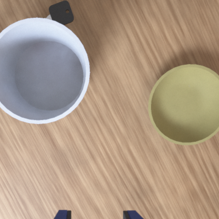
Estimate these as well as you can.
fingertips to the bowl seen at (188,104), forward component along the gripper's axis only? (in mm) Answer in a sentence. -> Depth-wise, along the approach, the bowl lies in front of the fingers by 175mm.
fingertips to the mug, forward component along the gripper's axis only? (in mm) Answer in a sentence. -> Depth-wise, along the approach, the mug lies in front of the fingers by 175mm.
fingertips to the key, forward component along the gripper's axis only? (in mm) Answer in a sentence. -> Depth-wise, along the approach, the key lies in front of the fingers by 176mm.
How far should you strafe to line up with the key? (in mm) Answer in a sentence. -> The TCP must translate sideways to align with the key, by 27mm left.
